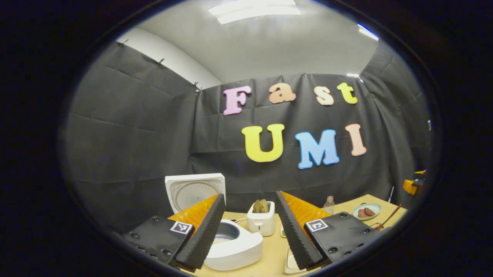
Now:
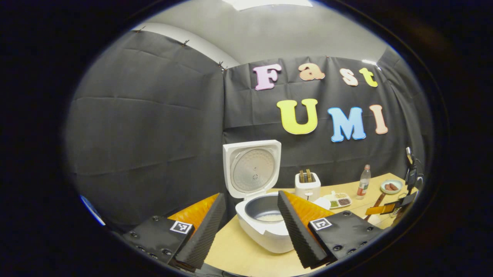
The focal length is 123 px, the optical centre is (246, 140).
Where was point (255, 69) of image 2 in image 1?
[225, 92]
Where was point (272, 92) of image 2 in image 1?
[239, 117]
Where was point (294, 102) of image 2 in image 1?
[259, 128]
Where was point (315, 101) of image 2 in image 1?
[282, 127]
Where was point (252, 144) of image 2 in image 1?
[189, 178]
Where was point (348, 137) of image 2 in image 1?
[318, 163]
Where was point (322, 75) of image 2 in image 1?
[293, 96]
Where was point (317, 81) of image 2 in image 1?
[286, 103]
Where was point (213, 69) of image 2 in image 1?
[187, 90]
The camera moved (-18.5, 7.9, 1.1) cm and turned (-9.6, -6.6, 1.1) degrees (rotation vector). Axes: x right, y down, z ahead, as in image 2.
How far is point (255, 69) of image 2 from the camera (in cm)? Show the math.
Same point in image 1: (225, 92)
Lens distortion: too large to triangulate
Depth by eye: about 111.3 cm
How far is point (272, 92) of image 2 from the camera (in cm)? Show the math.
Same point in image 1: (239, 117)
Lens distortion: too large to triangulate
Depth by eye: about 102.9 cm
